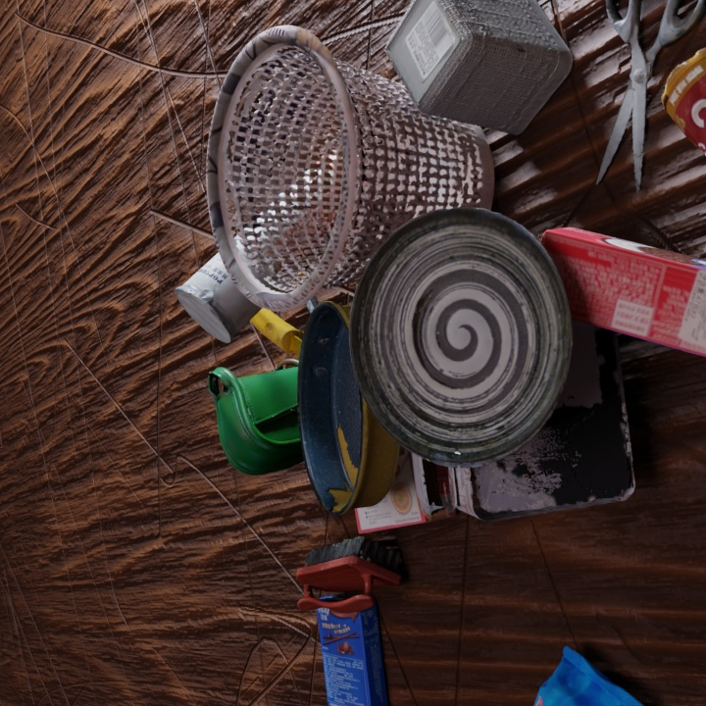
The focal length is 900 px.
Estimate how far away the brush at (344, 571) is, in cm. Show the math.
Edges: (296, 575), (406, 575)
True span parallel to the image plane ≈ 11.8 cm
Span in the image = 406 - 296 = 110 px
Depth = focal length · true span / span in the image = 900 · 11.8 / 110 = 96.5 cm
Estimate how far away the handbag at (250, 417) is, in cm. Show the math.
Edges: (256, 373), (255, 475)
True span parallel to the image plane ≈ 11.1 cm
Span in the image = √((256 - 255)² + (475 - 373)²) = 102 px
Depth = focal length · true span / span in the image = 900 · 11.1 / 102 = 97.9 cm
